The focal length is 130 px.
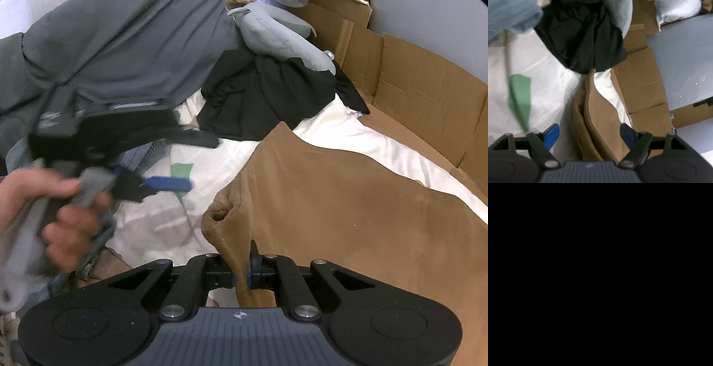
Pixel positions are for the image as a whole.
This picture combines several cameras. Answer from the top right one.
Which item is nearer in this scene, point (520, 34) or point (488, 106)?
point (488, 106)

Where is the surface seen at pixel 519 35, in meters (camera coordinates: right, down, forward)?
(-0.131, -0.094, 0.162)

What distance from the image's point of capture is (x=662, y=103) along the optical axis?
63.1cm

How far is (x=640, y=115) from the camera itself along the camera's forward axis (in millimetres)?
688

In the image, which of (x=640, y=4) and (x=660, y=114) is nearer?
(x=640, y=4)

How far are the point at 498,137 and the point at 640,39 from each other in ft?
2.12

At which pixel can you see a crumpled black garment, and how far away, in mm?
(582,38), 266 mm

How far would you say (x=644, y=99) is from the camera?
0.66 meters

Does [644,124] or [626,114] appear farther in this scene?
[644,124]

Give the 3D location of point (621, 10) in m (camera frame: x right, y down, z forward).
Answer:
(0.068, -0.239, 0.312)

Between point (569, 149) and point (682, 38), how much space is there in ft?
2.32

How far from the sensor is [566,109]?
22.5 centimetres

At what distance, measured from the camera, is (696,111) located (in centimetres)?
82.8

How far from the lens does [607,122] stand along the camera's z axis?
335mm

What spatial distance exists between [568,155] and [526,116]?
0.347 ft

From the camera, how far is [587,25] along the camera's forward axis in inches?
10.83

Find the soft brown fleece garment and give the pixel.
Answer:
[596,121]

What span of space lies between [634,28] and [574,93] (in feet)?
1.58

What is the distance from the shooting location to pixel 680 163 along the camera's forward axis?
2.01 inches
